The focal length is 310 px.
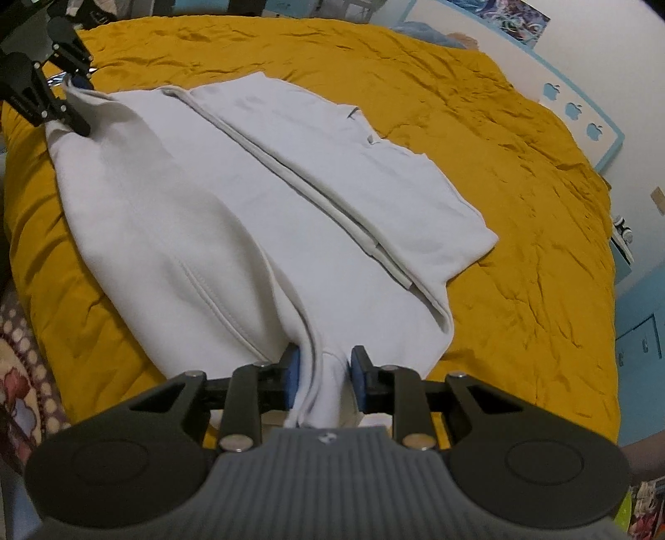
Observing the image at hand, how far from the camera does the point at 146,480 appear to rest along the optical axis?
0.044 m

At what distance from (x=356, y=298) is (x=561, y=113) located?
1871 millimetres

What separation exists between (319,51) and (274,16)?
5.003ft

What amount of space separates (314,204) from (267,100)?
25.8 centimetres

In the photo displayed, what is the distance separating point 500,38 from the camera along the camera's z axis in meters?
1.207

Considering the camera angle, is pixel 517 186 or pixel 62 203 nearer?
pixel 62 203

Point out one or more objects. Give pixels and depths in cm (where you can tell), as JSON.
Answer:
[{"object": "bedspread", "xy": [520, 208], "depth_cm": 54.2}, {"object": "garment", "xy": [258, 216], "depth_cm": 28.1}, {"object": "patterned blanket", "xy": [21, 374]}]

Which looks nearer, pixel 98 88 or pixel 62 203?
pixel 62 203

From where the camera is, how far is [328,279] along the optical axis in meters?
0.234

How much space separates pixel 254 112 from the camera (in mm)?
409

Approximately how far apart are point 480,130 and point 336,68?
1.553 ft

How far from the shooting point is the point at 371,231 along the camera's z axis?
0.315m

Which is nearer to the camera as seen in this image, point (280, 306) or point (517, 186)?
point (280, 306)

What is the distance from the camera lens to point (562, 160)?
0.957 metres

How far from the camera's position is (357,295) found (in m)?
0.235

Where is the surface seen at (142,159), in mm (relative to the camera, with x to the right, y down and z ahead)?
(-137, -89, 192)

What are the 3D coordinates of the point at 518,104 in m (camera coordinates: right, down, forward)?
(0.869, -0.790, 1.052)

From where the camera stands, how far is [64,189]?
17.8cm
